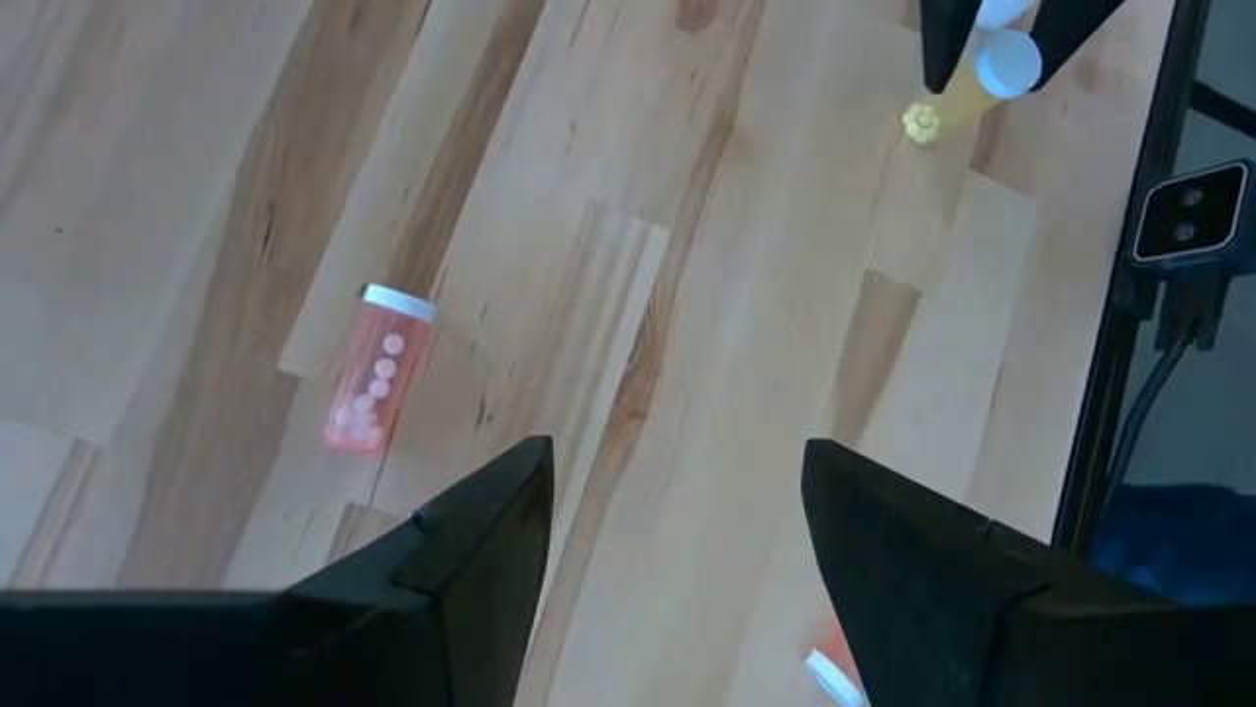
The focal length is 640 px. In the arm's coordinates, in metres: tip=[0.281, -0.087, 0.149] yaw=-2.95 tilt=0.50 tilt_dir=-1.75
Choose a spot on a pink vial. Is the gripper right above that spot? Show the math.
Pink vial: at (389, 342)
Where the gripper would land: (583, 447)
Error right in the image ≈ -0.080 m
Error up in the image ≈ 0.043 m
Image right, in the arm's axes = (cos(yaw), sin(yaw)) = (cos(-2.95), sin(-2.95)) = (-0.982, -0.190)
Image up, in the arm's axes = (-sin(yaw), cos(yaw)) = (0.190, -0.982)
Move = error right · image right + error up · image up = -0.080 · (-0.982, -0.190) + 0.043 · (0.190, -0.982) = (0.087, -0.027) m
Target = tip + move = (0.281, -0.087) + (0.087, -0.027) = (0.368, -0.114) m
Distance to move = √(0.087² + (-0.027)²) = 0.091 m
Lined up (within 0.02 m)? 0.091 ≥ 0.02, so no
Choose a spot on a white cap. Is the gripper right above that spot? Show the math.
White cap: at (1009, 57)
Where the gripper would land: (583, 447)
Error right in the image ≈ 0.166 m
Error up in the image ≈ 0.155 m
Image right, in the arm's axes = (cos(yaw), sin(yaw)) = (cos(-2.95), sin(-2.95)) = (-0.982, -0.190)
Image up, in the arm's axes = (-sin(yaw), cos(yaw)) = (0.190, -0.982)
Move = error right · image right + error up · image up = 0.166 · (-0.982, -0.190) + 0.155 · (0.190, -0.982) = (-0.134, -0.184) m
Target = tip + move = (0.281, -0.087) + (-0.134, -0.184) = (0.147, -0.271) m
Distance to move = √((-0.134)² + (-0.184)²) = 0.228 m
Lined up (within 0.02 m)? 0.228 ≥ 0.02, so no
